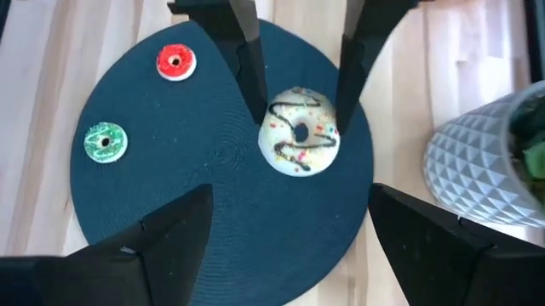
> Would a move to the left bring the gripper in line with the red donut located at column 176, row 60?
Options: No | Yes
Yes
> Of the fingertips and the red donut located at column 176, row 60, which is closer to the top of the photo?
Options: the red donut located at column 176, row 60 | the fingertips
the red donut located at column 176, row 60
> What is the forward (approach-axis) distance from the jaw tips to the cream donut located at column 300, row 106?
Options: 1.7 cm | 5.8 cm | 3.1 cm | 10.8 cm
5.8 cm
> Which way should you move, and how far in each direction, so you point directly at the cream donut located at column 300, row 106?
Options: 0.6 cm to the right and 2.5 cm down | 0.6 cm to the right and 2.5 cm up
0.6 cm to the right and 2.5 cm up
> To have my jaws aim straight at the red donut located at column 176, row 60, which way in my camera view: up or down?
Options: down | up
up
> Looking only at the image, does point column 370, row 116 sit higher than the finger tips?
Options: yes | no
yes
